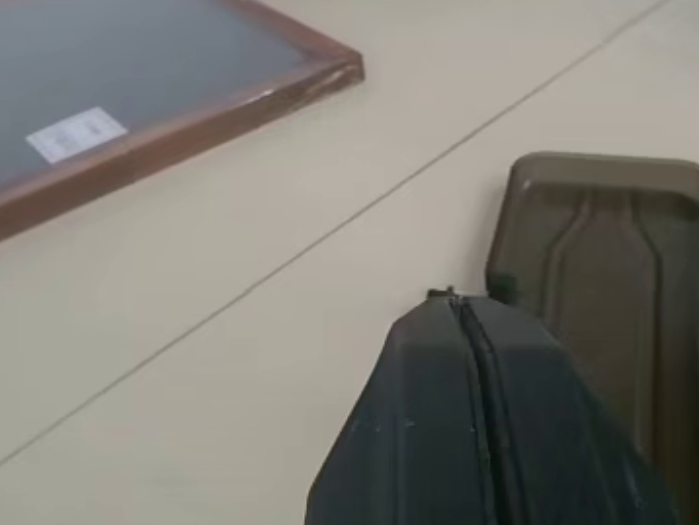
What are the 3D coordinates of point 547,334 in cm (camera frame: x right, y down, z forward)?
(2.1, 0.8, 8.0)

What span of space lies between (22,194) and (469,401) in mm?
332

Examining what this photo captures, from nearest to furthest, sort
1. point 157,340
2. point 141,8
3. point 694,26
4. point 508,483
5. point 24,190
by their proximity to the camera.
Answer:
1. point 508,483
2. point 157,340
3. point 24,190
4. point 694,26
5. point 141,8

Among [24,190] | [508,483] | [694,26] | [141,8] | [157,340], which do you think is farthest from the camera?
[141,8]

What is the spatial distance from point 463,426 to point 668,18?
17.39 inches

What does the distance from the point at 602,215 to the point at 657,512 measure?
0.25m

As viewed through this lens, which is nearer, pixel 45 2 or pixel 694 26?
pixel 694 26

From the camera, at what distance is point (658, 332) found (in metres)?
0.25

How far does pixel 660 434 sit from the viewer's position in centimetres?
21.9

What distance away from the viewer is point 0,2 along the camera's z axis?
55.4 cm

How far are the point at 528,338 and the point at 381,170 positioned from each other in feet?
0.92

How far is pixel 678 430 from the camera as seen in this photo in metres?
0.22

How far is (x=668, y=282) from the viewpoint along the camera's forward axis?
10.38 inches

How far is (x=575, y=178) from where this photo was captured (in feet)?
1.04

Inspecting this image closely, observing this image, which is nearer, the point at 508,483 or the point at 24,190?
the point at 508,483

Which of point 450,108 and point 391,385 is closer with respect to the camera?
point 391,385

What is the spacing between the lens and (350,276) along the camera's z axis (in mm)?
299

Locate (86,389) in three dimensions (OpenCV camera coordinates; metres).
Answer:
(-0.091, 0.044, 0.270)

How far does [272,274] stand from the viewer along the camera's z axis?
0.31m

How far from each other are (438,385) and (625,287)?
0.21m

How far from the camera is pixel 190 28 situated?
1.573 ft

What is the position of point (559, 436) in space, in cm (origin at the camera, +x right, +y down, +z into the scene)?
(1.8, 1.5, 6.5)

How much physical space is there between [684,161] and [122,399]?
9.90 inches
